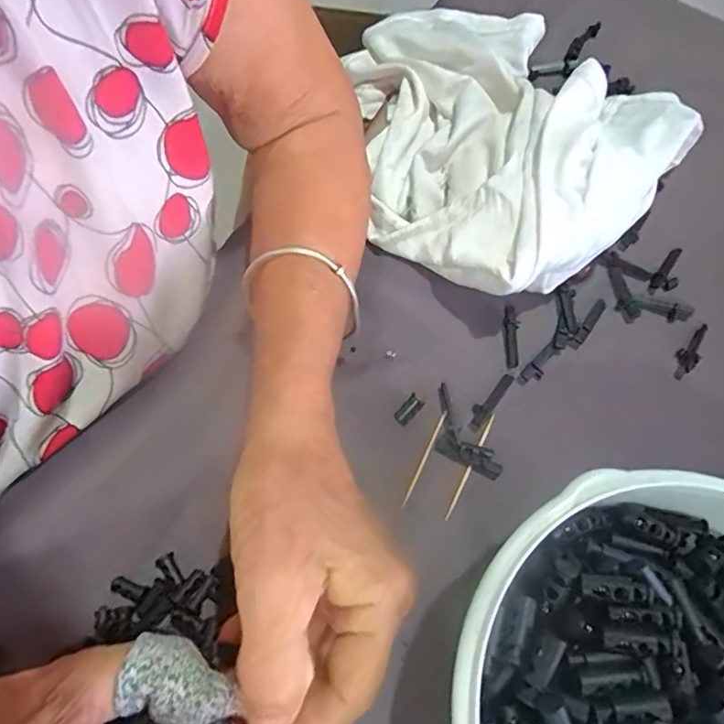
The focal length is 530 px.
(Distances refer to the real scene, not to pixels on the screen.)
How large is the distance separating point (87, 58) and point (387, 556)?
0.20 m

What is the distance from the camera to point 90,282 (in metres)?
0.23

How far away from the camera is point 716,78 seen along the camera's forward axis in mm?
381

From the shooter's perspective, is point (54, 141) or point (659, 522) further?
point (659, 522)

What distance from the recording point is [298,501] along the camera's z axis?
18.2 centimetres

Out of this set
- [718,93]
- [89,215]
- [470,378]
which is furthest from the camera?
[718,93]

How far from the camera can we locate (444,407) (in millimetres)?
280

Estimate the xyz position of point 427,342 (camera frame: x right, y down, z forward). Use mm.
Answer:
(37, -11, 295)

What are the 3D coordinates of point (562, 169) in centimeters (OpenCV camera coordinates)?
(10.8, -10.3, 27.8)

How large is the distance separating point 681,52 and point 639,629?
16.56 inches

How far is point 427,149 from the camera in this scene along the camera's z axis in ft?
1.04

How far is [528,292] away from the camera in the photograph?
0.30m

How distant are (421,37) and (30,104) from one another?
267mm

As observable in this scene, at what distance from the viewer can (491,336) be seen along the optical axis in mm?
296

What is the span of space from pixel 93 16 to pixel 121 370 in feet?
0.48

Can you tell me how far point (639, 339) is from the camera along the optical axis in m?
0.30

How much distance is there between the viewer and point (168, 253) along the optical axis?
260 mm

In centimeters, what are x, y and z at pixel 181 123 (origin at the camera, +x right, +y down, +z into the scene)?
(-7.6, -10.1, 23.0)

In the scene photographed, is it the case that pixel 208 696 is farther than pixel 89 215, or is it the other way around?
pixel 89 215

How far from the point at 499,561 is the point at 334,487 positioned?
6.6cm

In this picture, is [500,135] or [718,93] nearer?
[500,135]

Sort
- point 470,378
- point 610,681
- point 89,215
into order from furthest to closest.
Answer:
point 470,378, point 89,215, point 610,681

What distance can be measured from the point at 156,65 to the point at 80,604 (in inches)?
9.41
